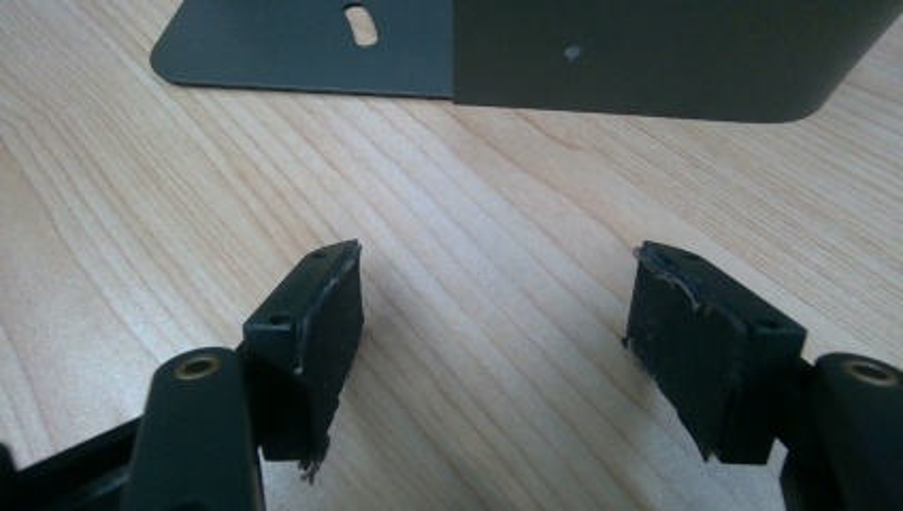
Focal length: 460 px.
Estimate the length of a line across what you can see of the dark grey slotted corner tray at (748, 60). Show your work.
Physical size ~ 20.9 cm
Edges: (152, 60), (857, 60)
Size in pixels = 857 - 152 = 705 px
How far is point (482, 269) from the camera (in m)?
0.115
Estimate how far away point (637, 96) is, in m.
0.134
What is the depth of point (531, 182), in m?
0.128
